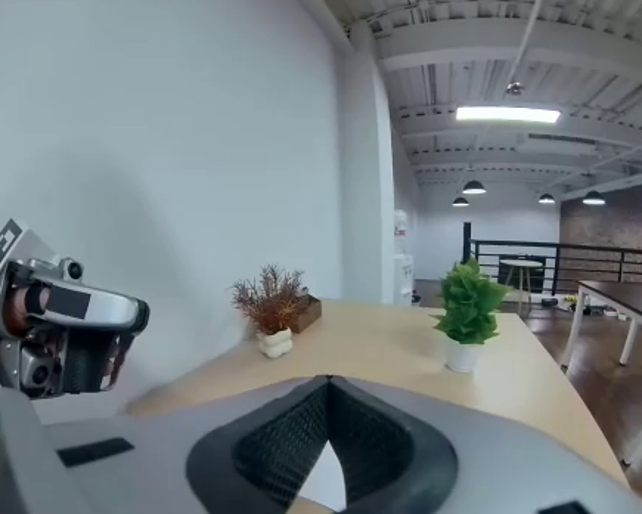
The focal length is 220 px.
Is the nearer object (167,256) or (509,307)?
(167,256)

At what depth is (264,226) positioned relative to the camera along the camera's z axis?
86.5cm

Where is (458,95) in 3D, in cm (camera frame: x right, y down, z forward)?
(175.4, -214.0, 226.9)

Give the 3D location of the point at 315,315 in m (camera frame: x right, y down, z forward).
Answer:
(-0.026, 0.241, 0.904)

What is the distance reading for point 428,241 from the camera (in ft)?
15.866

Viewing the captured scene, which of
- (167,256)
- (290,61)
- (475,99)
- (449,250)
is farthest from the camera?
(449,250)

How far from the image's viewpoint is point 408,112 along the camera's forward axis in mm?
2950

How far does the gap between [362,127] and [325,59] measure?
0.543 metres

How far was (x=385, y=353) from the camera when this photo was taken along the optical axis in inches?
24.24

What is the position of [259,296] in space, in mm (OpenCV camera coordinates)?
(-175, 109, 611)

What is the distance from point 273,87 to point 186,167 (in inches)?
23.25

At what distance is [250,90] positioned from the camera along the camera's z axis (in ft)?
2.411

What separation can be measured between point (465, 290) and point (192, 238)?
2.334 ft

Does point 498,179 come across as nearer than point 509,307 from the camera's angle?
No

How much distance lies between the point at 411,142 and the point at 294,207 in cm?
408.0

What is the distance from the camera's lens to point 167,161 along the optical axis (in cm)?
50.6

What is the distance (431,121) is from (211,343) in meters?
3.872

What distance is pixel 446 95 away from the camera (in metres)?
2.339

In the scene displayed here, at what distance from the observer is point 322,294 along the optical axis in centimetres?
129.4

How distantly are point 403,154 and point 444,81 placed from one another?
1.871 m

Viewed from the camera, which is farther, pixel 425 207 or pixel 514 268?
pixel 425 207

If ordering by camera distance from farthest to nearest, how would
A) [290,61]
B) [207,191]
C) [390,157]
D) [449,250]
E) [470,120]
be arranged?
[449,250]
[470,120]
[390,157]
[290,61]
[207,191]

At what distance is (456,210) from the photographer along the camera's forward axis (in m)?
4.514
